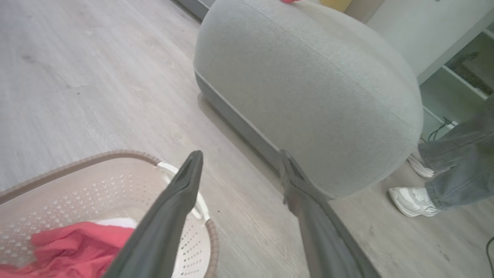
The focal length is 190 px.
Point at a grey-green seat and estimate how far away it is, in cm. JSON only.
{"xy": [309, 88], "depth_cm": 37.8}
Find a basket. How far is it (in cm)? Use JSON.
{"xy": [77, 181], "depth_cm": 25.8}
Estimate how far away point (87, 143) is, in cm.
41.7
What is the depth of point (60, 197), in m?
0.25
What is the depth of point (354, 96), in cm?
34.4
